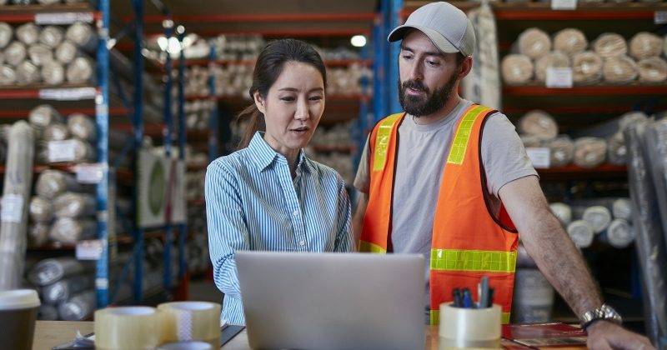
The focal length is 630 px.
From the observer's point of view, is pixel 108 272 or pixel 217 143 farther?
pixel 217 143

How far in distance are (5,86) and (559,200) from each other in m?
4.33

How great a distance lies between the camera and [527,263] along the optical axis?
3.95m

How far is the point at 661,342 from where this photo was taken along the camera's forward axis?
12.3 ft

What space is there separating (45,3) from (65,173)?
4.15 ft

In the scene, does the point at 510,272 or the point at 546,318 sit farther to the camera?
the point at 546,318

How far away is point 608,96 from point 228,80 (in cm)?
491

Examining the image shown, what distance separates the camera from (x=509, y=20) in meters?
4.38

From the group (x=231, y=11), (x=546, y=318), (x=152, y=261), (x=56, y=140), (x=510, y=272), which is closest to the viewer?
(x=510, y=272)

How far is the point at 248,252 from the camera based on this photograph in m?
1.13

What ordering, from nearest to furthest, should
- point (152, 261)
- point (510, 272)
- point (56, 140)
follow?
point (510, 272)
point (56, 140)
point (152, 261)

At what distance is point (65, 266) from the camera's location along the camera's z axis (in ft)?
15.2

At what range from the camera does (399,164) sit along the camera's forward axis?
2275 mm

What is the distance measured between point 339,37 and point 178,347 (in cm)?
863

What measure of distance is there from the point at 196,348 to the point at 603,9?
411cm

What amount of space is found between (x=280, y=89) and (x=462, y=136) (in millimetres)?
652

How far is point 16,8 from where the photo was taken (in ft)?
15.3

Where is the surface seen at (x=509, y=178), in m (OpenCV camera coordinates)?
(0.56, 0.01, 1.98)

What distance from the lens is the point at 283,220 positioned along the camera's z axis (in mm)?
1812

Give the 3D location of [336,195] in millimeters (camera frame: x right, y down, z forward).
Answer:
(9, 66, 2021)

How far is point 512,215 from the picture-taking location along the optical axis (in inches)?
77.4

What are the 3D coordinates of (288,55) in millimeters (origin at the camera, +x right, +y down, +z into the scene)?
(-135, -362, 1896)

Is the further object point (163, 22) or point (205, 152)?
point (205, 152)
